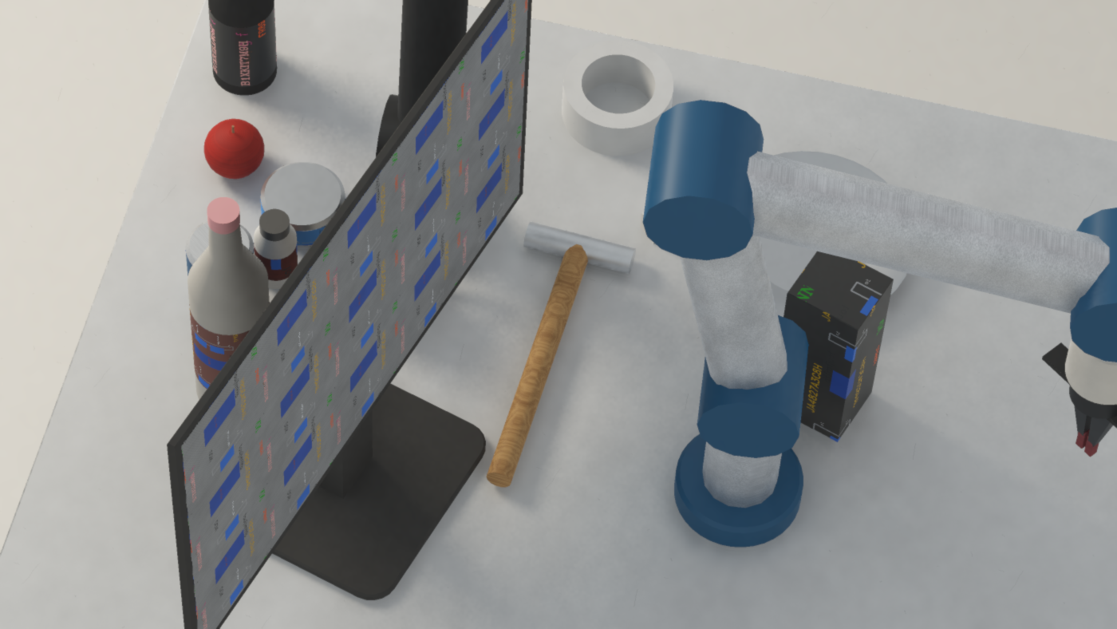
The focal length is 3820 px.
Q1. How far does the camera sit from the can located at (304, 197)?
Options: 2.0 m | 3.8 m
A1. 3.8 m

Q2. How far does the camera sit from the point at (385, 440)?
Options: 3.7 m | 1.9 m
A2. 3.7 m

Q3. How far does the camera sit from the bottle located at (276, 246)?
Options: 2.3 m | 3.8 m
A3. 3.8 m

